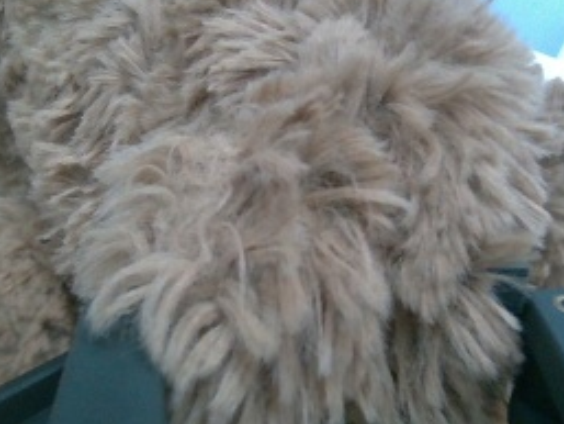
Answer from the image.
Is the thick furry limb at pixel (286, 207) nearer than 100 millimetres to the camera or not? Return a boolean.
true
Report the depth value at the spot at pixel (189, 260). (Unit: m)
0.066 metres.
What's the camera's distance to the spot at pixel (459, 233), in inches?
The camera is 2.8 inches from the spot at pixel (459, 233).
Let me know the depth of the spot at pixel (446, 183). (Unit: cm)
7.2 centimetres.
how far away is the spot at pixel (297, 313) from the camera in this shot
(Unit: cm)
I'd estimate 6.4 centimetres.
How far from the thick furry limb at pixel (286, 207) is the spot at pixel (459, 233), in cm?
I'd say 2.6 centimetres.
